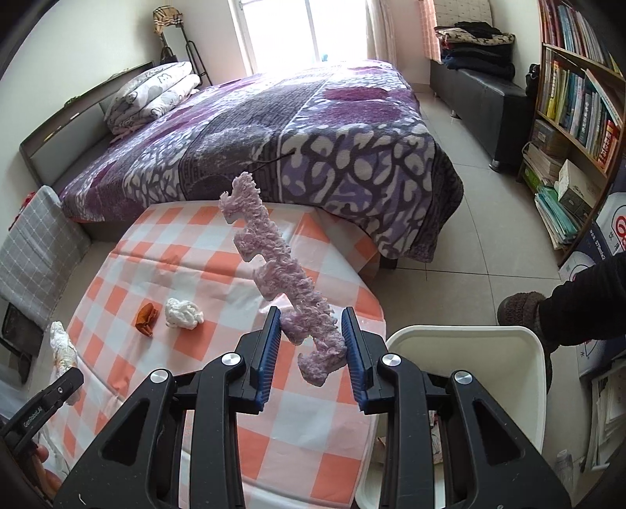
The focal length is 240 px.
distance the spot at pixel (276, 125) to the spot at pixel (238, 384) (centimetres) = 50
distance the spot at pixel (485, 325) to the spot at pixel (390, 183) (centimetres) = 42
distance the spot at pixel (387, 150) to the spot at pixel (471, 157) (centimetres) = 90
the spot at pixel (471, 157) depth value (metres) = 0.91
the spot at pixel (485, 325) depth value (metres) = 0.46
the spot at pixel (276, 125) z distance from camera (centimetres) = 46
